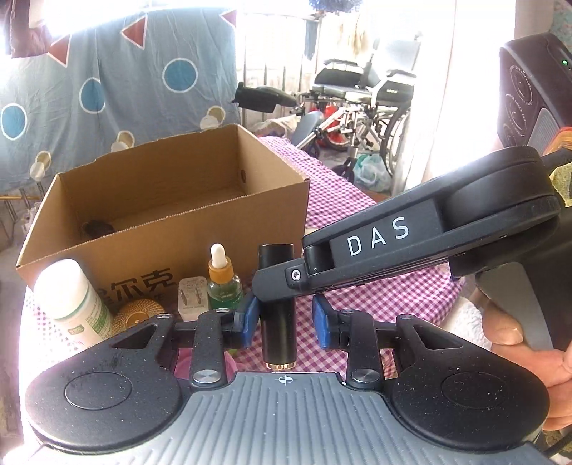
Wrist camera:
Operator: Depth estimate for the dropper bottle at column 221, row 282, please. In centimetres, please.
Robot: about 21.3 cm
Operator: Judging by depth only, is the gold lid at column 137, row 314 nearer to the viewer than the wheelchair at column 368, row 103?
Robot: yes
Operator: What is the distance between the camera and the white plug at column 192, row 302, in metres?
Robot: about 0.215 m
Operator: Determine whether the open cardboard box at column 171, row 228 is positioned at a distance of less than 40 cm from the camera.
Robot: yes
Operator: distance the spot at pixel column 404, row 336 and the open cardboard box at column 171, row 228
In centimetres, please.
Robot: about 19.1 cm
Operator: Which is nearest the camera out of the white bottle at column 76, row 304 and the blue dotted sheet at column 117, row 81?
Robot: the white bottle
